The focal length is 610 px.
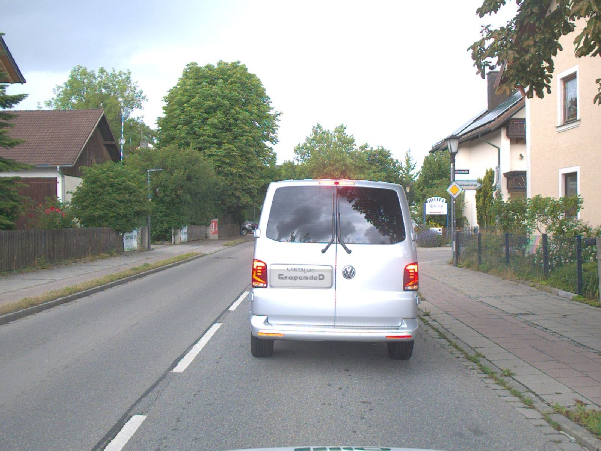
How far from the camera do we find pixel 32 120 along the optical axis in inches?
1700

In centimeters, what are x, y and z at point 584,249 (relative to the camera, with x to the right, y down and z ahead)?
(532, 42, 1127)

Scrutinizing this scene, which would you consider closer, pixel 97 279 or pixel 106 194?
pixel 97 279

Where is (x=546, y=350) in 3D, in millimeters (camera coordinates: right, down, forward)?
(2909, 1410, 7130)

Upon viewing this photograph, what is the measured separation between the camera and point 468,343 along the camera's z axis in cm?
781

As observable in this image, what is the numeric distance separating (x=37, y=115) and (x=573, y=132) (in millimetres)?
37748

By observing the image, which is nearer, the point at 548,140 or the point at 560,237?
the point at 560,237

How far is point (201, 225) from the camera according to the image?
1751 inches

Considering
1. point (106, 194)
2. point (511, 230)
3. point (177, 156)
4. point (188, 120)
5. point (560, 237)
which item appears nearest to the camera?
point (560, 237)

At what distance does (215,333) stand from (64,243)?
1271cm

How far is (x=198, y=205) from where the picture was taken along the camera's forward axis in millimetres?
42130

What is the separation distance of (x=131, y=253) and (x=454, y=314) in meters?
19.4

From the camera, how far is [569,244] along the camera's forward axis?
13919mm

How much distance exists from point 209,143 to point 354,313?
4418cm

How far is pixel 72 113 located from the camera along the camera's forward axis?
43.8 m

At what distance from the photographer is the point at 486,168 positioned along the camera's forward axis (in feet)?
133

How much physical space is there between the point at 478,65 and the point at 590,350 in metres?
3.38

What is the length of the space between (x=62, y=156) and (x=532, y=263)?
107ft

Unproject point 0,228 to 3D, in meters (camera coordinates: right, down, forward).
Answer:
(-7.70, 0.07, 15.69)

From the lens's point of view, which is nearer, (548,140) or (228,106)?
(548,140)

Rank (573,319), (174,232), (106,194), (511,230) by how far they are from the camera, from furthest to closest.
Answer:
1. (174,232)
2. (106,194)
3. (511,230)
4. (573,319)

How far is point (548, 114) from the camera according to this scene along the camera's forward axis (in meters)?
19.5

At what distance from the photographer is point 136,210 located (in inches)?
982
